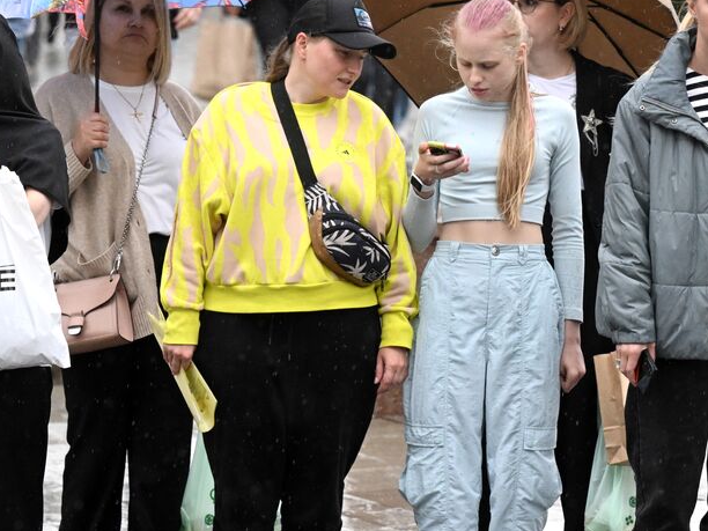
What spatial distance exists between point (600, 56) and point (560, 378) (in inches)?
66.1

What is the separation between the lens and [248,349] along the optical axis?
13497 mm

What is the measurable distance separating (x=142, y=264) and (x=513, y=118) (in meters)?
1.21

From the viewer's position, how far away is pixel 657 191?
543 inches

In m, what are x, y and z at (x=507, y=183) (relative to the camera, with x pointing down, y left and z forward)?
(-0.22, -0.40, 13.70)

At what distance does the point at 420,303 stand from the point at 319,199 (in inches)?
28.6

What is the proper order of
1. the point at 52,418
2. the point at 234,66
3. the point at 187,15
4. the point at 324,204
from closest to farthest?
the point at 324,204 → the point at 187,15 → the point at 52,418 → the point at 234,66

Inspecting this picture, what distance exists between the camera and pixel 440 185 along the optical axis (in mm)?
13926

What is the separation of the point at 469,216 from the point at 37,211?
1.38m

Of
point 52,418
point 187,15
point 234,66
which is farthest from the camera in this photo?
point 234,66

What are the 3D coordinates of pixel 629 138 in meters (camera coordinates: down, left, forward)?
(-0.34, -0.74, 13.92)

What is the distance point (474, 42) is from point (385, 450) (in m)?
7.51

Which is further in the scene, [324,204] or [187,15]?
[187,15]

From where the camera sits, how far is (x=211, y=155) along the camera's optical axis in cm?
1350

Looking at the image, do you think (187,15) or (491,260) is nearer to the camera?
(491,260)

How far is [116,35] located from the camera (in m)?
14.6

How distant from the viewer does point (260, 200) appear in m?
13.4

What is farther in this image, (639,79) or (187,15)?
(187,15)

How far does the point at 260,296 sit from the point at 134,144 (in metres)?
1.24

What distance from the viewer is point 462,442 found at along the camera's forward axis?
13.8m

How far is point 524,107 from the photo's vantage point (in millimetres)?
13788

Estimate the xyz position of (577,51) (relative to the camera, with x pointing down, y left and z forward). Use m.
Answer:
(-0.63, -0.65, 15.24)

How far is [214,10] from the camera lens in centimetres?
6144
